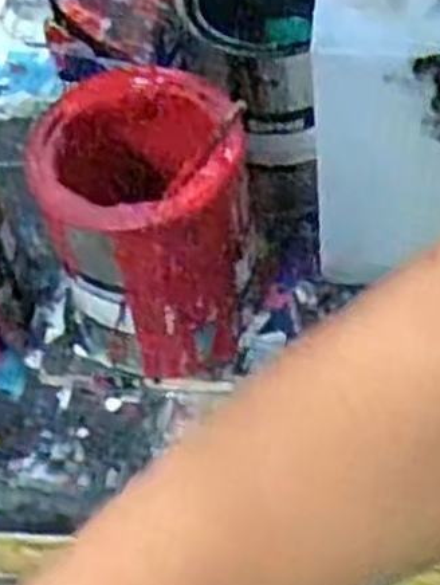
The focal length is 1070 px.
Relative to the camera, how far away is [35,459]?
2.065 ft

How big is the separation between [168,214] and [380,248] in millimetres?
168

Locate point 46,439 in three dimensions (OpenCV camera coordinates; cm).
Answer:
(-9.8, 8.2, 63.5)

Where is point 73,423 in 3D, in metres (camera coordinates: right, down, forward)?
(-0.084, 0.074, 0.637)

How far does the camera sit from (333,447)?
12.95 inches

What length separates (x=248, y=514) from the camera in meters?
0.348

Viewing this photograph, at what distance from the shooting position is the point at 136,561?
0.368 meters

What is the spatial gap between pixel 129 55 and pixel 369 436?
0.349 meters

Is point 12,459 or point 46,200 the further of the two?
point 12,459

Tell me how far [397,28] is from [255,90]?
13.1cm

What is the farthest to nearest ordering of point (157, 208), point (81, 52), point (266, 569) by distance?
point (81, 52) → point (157, 208) → point (266, 569)

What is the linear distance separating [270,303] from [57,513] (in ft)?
0.545

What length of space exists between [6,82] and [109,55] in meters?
0.216

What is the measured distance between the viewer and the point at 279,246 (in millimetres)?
638

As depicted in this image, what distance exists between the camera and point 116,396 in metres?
0.640

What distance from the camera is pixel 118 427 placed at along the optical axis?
631mm

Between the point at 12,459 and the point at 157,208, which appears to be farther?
the point at 12,459

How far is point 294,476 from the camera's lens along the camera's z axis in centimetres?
33.7

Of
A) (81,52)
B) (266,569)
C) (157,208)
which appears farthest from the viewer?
(81,52)

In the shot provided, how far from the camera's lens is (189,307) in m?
0.575

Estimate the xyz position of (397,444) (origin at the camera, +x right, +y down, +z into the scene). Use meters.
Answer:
(0.053, 0.045, 0.324)

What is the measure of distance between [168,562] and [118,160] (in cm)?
24.1
